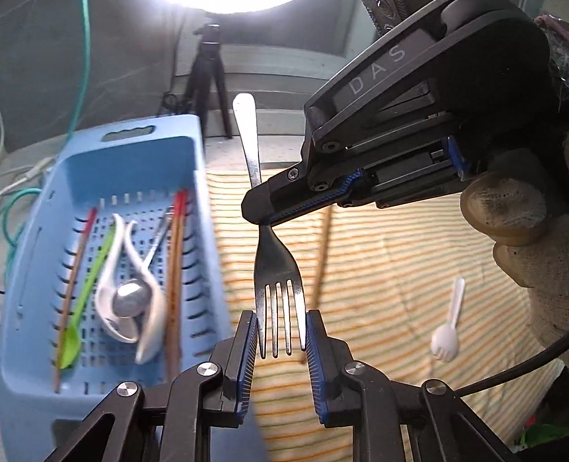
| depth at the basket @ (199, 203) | 206 millimeters |
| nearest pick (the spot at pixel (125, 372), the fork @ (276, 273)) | the fork @ (276, 273) |
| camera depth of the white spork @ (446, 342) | 206 millimeters |
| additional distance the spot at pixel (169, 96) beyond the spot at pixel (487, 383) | 153 millimeters |
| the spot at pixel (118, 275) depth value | 226 millimeters |
